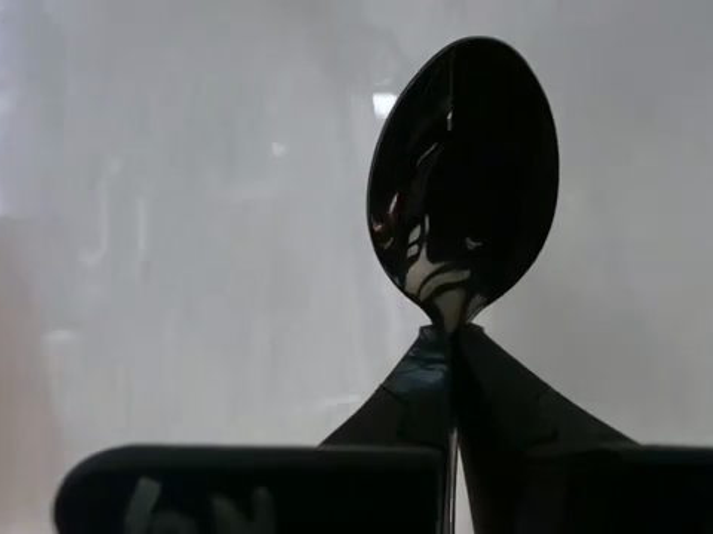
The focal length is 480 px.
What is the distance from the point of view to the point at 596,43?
181 millimetres

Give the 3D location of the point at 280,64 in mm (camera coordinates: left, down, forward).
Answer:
(35, -95, 230)

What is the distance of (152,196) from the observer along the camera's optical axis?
0.245 m

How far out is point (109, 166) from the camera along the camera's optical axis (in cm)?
25.7

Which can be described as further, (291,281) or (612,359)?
(291,281)

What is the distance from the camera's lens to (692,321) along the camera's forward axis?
15.9cm

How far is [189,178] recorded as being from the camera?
9.42 inches

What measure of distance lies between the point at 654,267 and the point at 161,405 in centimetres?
21.7

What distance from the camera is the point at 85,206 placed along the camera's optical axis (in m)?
0.259

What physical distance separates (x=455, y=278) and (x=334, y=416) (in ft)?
0.390

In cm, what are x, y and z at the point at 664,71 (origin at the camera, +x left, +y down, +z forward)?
(-11.6, -7.4, 17.1)

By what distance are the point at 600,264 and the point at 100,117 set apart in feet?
0.831

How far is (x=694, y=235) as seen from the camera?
161 millimetres

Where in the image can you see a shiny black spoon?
(464, 178)

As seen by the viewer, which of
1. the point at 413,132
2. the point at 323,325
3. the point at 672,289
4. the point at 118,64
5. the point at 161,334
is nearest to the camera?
the point at 413,132

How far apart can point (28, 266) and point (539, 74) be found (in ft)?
0.880

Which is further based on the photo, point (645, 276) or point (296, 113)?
point (296, 113)

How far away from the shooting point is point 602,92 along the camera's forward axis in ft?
0.585
